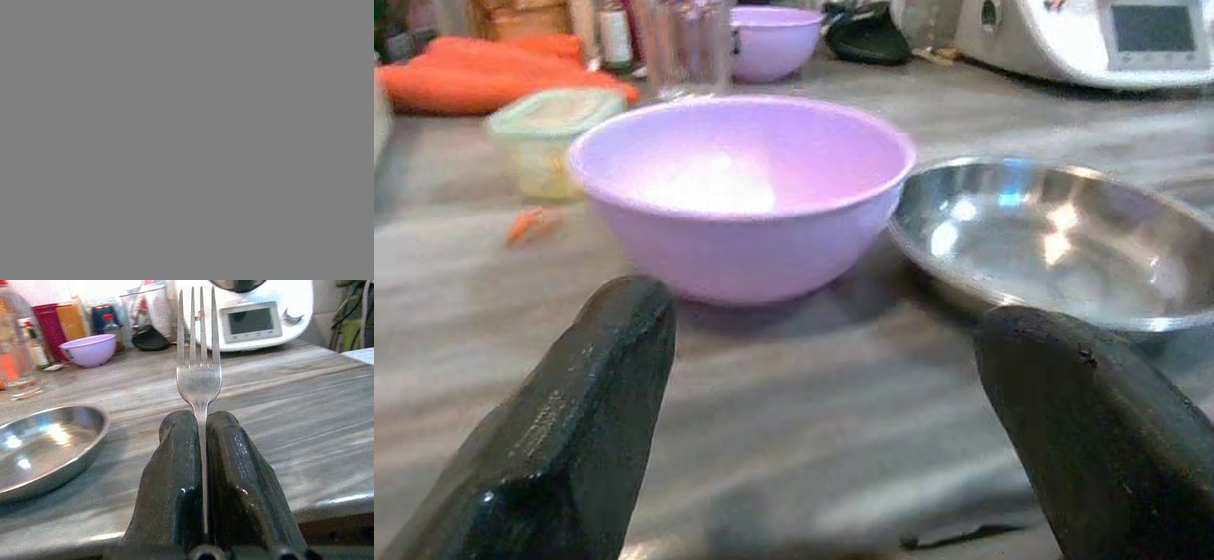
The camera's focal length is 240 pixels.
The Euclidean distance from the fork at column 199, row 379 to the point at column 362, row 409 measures 223 mm.
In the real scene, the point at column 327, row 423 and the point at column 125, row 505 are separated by 207 mm, point to point.
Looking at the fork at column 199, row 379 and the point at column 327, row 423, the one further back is the point at column 327, row 423.
